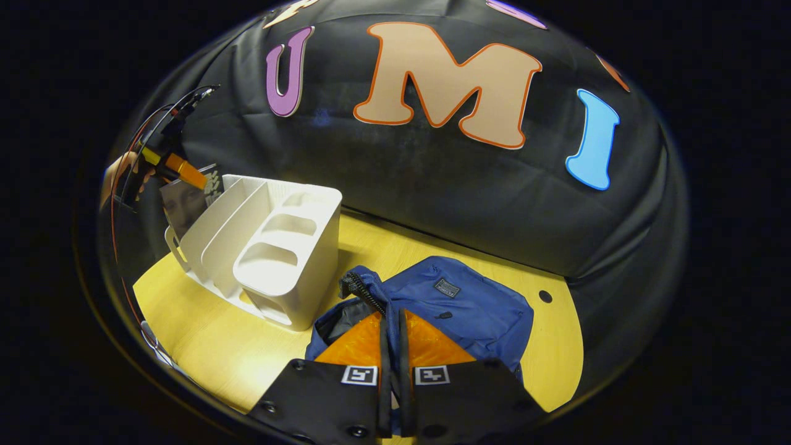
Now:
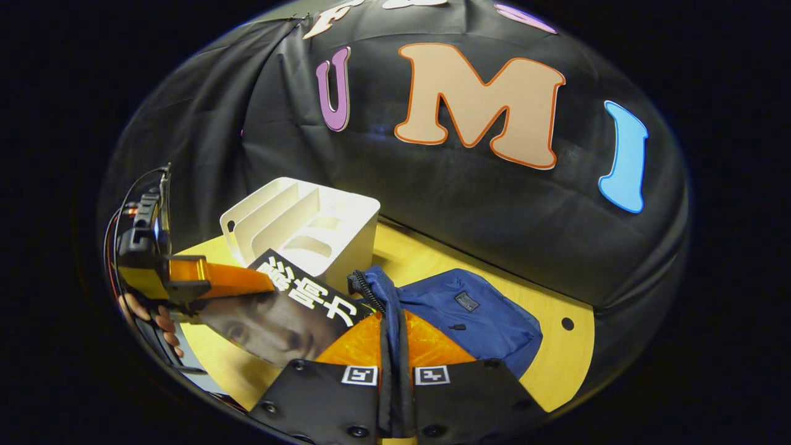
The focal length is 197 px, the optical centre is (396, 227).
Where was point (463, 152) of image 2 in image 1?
[430, 133]
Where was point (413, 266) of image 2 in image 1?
[382, 256]
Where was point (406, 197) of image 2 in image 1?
[365, 183]
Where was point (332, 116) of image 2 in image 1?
[279, 101]
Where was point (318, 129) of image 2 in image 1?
[263, 117]
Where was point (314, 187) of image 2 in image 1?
[261, 182]
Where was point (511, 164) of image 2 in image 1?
[480, 144]
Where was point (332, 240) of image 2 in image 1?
[294, 244]
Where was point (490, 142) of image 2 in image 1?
[459, 122]
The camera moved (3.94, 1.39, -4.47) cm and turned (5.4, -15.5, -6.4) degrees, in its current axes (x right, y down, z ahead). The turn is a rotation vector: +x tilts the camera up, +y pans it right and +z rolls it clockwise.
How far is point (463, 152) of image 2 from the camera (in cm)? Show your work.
Same point in image 1: (430, 133)
Lens distortion: too large to triangulate
Estimated depth ≈ 39.9 cm
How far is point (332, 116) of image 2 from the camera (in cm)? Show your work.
Same point in image 1: (279, 101)
Lens distortion: too large to triangulate
Estimated depth ≈ 53.1 cm
